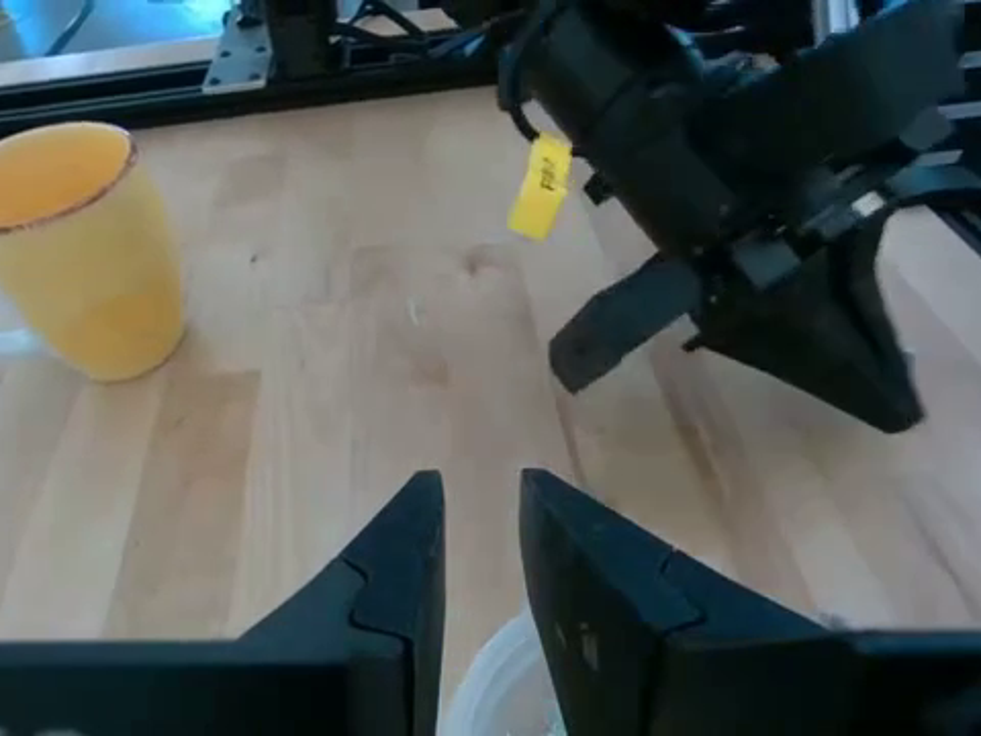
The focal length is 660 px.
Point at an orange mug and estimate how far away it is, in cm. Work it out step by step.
Location: (74, 289)
Opposite edges: (40, 127), (40, 352)
Apparent size = 352 - 127 = 225 px
Actual size ~ 10.4 cm
Depth = focal length * actual size / apparent size = 660 * 10.4 / 225 = 30.5 cm
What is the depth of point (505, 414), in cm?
29.6
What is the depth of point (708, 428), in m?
0.280
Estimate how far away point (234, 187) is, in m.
0.452
